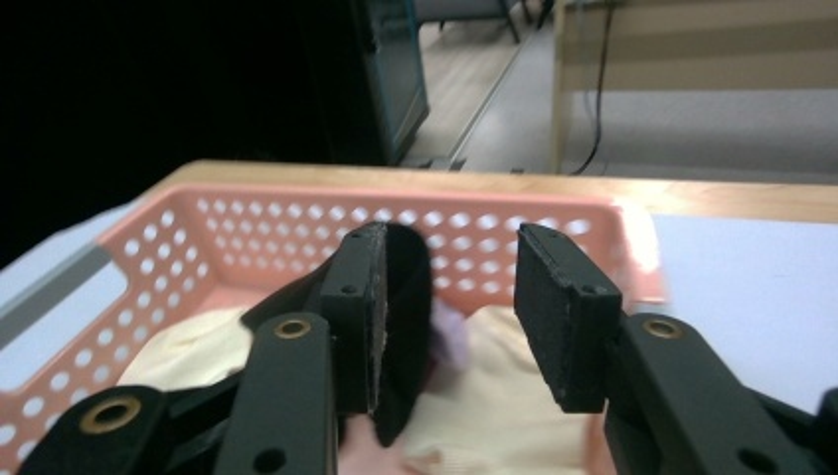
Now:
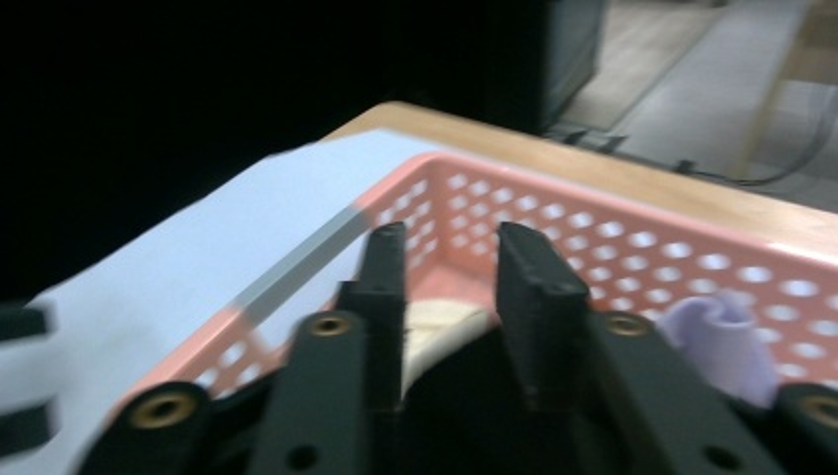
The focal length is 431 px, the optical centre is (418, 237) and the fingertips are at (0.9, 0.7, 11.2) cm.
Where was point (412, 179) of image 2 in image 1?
[155, 211]
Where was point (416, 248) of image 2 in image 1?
[182, 273]
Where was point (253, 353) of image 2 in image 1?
out of view
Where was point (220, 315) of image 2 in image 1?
out of view
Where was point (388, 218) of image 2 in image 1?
[135, 250]
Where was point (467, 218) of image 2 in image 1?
[231, 237]
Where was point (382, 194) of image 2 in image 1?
[121, 229]
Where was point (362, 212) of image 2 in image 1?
[99, 247]
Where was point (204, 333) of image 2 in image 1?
out of view
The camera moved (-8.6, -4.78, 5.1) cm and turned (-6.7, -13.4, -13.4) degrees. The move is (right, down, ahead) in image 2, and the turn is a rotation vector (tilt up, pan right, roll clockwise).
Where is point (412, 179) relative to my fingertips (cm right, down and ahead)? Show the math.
In image 1: (155, 211)
Lens distortion: small
With the camera's turn undone = (155, 211) rotated by (6.7, 13.4, 13.4) degrees = (291, 121)
Disparity in x = 291 − 412 = -121 px
Pixels from centre = 291 − 418 = -127 px
Depth = (focal length × move right − pixels from centre × move ahead) ÷ disparity = (431 × (-8.6) − (-127) × 5.1) ÷ (-121) = (-3706.6 − (-647.7)) ÷ (-121) = -3058.9 ÷ (-121) = 25.3 cm
Right of the camera = (x − centre x) × depth ÷ focal length = (412 − 418) × 25.3 ÷ 431 = -0.4 cm
Down from the camera = (y − centre y) × depth ÷ focal length = (179 − 237) × 25.3 ÷ 431 = -3.4 cm
From the fingertips = (right, down, depth) − fingertips = (-0.4, -3.4, 25.3) − (0.9, 0.7, 11.2) = (-1.3, -4.1, 14.1) cm
Would closing now pinch that exact spot? no
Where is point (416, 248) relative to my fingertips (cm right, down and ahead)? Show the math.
In image 1: (182, 273)
Lens distortion: small
With the camera's turn undone = (182, 273) rotated by (6.7, 13.4, 13.4) degrees = (303, 182)
Disparity in x = 303 − 416 = -113 px
Pixels from centre = 303 − 418 = -115 px
Depth = (focal length × move right − pixels from centre × move ahead) ÷ disparity = (431 × (-8.6) − (-115) × 5.1) ÷ (-113) = (-3706.6 − (-586.5)) ÷ (-113) = -3120.1 ÷ (-113) = 27.6 cm
Right of the camera = (x − centre x) × depth ÷ focal length = (416 − 418) × 27.6 ÷ 431 = -0.1 cm
Down from the camera = (y − centre y) × depth ÷ focal length = (248 − 237) × 27.6 ÷ 431 = 0.7 cm
From the fingertips = (right, down, depth) − fingertips = (-0.1, 0.7, 27.6) − (0.9, 0.7, 11.2) = (-1.0, 0.0, 16.4) cm
Would closing now pinch that exact spot? no
